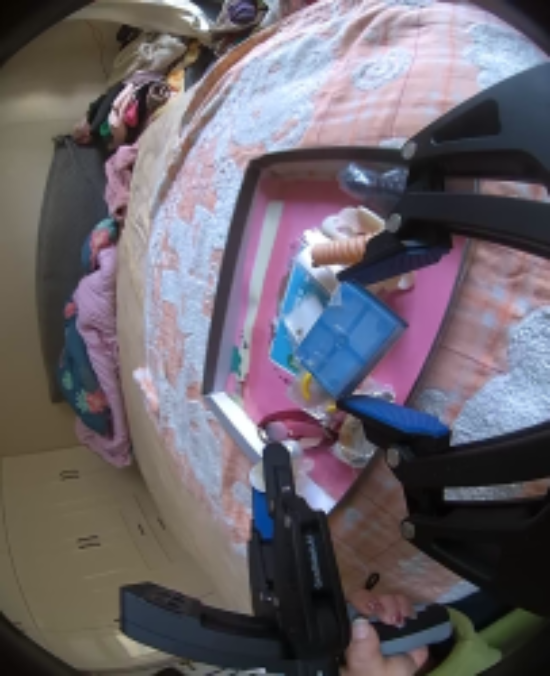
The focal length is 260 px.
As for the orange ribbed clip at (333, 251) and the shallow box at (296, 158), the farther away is the shallow box.
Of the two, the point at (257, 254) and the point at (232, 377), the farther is the point at (232, 377).
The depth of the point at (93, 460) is 199.3 centimeters.
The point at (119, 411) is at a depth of 126.7 centimeters.
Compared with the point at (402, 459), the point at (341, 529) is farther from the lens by 15.2 centimeters.
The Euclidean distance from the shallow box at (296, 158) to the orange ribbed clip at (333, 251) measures 11.4 centimeters.
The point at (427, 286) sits 15.3 centimeters from the camera.
